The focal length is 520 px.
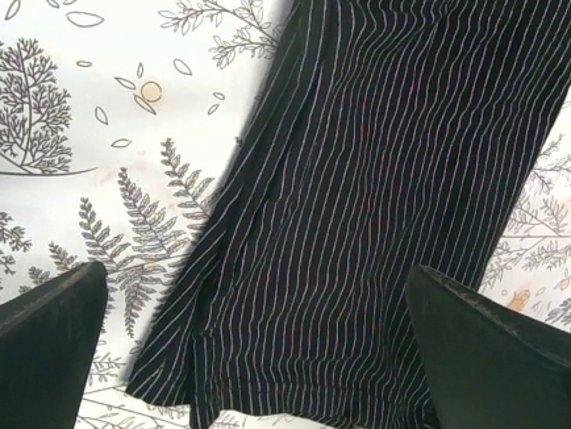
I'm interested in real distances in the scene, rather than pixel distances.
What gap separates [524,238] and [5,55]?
0.300 meters

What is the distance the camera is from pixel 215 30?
18.3cm

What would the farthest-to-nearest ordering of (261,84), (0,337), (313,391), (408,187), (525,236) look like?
(525,236) > (313,391) > (408,187) > (261,84) > (0,337)

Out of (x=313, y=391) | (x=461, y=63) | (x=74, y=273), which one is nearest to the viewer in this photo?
(x=74, y=273)

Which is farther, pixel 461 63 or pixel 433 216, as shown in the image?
pixel 433 216

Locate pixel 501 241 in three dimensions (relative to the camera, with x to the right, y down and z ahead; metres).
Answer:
(0.131, 0.016, 0.318)

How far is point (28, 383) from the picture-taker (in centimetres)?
9.9

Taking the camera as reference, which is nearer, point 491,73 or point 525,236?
point 491,73

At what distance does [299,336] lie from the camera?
0.257 meters

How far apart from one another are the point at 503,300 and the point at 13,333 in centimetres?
32.2

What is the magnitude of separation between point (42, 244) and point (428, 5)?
0.570 feet

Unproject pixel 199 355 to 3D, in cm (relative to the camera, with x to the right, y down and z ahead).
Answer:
(-3.9, 6.4, 23.4)

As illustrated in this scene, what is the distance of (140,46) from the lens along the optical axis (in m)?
0.173

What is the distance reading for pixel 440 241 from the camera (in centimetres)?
27.1

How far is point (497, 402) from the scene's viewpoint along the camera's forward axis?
0.315 feet

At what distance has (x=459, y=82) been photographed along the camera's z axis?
23.1 cm

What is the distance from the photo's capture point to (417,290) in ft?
0.477

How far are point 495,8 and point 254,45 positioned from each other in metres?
0.104

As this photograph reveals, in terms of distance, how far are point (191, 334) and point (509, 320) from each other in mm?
156

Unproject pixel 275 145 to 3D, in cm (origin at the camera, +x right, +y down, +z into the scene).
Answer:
(-0.4, -2.8, 20.6)

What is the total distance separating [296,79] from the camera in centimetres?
19.8

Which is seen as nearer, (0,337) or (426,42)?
(0,337)
